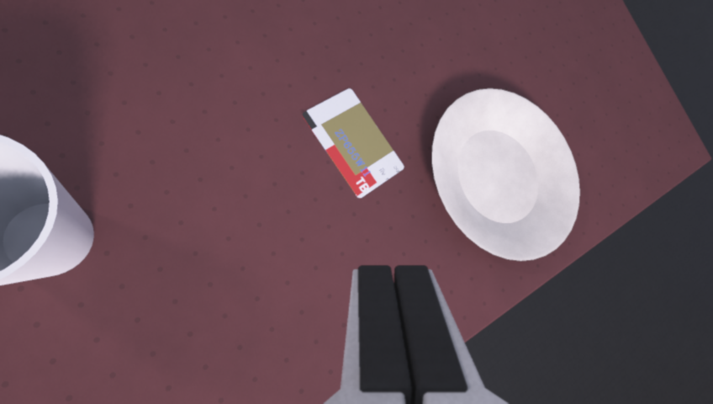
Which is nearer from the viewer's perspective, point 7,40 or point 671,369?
point 7,40

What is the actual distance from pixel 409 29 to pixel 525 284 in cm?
26.9

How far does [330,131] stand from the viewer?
0.323 meters

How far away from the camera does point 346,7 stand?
1.173 feet

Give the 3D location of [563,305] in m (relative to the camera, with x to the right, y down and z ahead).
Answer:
(0.634, 0.315, 1.169)

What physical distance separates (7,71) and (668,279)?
1.755m

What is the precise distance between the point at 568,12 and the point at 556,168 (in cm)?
22.0

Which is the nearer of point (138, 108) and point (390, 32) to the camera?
point (138, 108)

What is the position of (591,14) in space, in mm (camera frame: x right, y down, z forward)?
(293, -233, 476)

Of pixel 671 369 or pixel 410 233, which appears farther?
pixel 671 369

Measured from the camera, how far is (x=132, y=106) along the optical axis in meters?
0.277

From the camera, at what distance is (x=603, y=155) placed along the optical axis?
0.427 m

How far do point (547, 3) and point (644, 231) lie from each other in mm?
1249

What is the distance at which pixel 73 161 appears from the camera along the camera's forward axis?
257 millimetres

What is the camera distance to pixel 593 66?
45.5 cm

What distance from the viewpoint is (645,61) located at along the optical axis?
0.492 metres

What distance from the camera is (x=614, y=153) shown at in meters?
0.434
